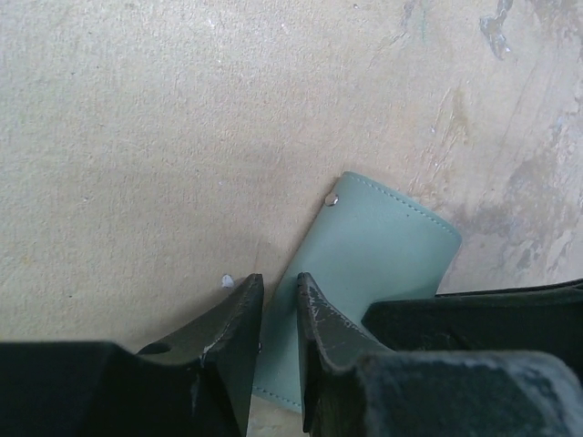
Question: Between pixel column 45, row 229 and pixel column 249, row 159, how much farther out is the latter? Measure in mm.
Answer: 29 mm

Question: Along the viewing direction, how far away is pixel column 264, row 136? Measure in mm.
Answer: 133 mm

Question: Is it pixel column 485, row 25 or pixel column 173, row 55 that's farther from the camera?
Answer: Pixel column 485, row 25

